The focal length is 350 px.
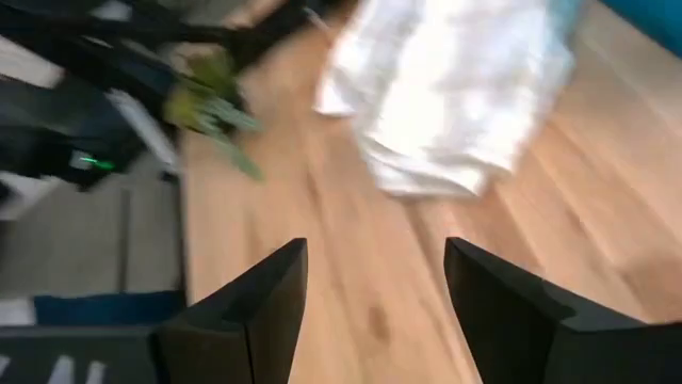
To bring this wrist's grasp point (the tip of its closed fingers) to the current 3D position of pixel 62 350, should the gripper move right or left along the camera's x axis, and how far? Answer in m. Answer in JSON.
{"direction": "left", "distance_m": 0.040}

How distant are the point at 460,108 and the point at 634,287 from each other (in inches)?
7.90

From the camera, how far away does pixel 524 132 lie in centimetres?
30.6

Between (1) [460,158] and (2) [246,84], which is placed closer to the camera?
(1) [460,158]

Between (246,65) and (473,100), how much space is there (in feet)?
1.280

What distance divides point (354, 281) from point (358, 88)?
0.226 m

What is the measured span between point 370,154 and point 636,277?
24.2cm

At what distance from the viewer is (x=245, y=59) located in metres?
0.560

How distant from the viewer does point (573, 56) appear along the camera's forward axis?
323 mm

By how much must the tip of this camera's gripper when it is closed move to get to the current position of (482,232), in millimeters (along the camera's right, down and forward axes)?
(111, 18, 204)

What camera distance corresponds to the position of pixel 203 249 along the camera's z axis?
0.485 m

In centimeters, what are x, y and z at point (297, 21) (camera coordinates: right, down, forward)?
(-7.7, -26.0, 52.4)

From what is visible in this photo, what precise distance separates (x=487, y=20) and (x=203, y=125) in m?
0.375

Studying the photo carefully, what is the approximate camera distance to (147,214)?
2.047 m

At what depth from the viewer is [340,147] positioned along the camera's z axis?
16.71 inches

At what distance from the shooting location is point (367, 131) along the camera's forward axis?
0.352 meters

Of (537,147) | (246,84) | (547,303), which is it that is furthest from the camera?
(246,84)

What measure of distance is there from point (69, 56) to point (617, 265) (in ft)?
2.195

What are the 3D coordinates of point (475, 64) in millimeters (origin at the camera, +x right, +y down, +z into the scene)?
(126, -126, 340)

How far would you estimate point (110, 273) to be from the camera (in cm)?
206.2

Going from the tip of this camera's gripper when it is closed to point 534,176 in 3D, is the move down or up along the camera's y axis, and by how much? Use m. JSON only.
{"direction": "up", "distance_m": 0.032}

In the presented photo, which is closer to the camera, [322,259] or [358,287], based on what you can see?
[358,287]

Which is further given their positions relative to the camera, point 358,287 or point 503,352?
point 358,287

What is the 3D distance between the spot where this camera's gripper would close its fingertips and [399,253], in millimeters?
243

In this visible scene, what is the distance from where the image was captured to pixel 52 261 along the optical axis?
2477 millimetres

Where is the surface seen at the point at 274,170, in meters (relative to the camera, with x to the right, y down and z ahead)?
(-0.100, -0.030, 0.467)

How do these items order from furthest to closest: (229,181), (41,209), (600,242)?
(41,209), (229,181), (600,242)
